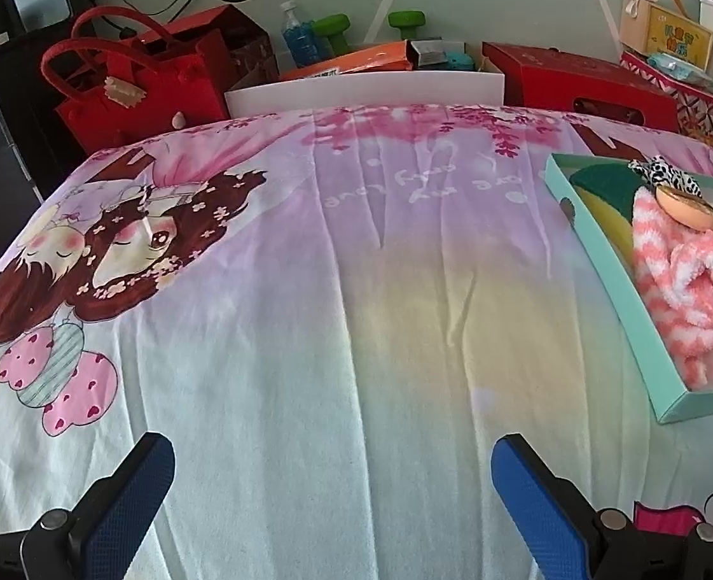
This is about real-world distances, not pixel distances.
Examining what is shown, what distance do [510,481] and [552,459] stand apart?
0.07m

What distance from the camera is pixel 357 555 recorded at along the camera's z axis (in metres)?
0.13

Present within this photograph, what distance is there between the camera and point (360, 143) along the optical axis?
15.12 inches

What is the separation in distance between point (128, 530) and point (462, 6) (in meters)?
0.90

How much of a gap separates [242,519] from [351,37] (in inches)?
33.40

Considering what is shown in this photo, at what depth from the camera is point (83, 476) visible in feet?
0.51

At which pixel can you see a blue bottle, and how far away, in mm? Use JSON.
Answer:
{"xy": [296, 39], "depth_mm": 663}

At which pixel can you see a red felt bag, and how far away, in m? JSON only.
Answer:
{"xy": [136, 86], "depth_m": 0.465}

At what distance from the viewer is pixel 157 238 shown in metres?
0.30

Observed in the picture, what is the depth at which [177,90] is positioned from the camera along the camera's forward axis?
1.589 ft

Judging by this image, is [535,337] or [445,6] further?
[445,6]

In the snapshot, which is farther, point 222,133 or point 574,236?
point 222,133

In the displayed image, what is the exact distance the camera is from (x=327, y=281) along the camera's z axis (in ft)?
0.78

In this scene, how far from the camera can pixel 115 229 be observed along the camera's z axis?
1.036 feet

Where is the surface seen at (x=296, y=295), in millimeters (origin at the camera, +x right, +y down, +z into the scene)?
(-35, 3, 231)

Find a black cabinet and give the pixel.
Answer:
(6, 100)

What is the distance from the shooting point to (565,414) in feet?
0.53

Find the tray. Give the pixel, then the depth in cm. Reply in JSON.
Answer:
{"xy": [632, 335], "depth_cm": 18.0}

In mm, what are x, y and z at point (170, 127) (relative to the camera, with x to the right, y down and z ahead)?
(-292, -269, 542)

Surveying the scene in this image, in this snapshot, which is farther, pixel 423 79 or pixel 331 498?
pixel 423 79

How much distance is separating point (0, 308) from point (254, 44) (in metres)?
0.64
